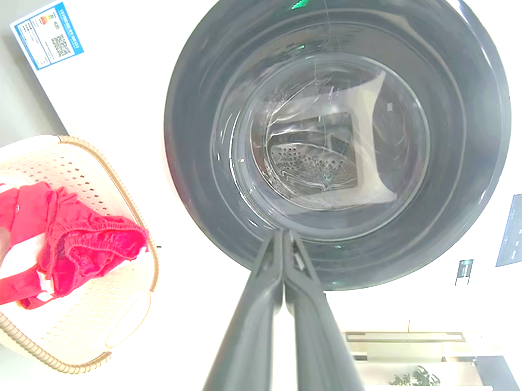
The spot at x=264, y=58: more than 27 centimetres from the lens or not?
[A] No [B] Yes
[B] Yes
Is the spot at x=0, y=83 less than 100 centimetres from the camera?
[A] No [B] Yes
[B] Yes
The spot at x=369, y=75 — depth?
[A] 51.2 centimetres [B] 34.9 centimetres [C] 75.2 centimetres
[B] 34.9 centimetres
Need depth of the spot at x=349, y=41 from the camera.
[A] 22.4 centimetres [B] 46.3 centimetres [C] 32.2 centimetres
[C] 32.2 centimetres
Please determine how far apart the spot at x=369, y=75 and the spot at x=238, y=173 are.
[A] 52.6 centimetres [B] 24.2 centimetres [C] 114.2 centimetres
[B] 24.2 centimetres
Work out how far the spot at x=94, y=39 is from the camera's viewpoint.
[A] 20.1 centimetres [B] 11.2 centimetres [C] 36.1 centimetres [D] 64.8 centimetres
[C] 36.1 centimetres
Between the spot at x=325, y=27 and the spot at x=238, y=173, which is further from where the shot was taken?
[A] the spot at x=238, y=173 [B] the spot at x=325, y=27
[A] the spot at x=238, y=173
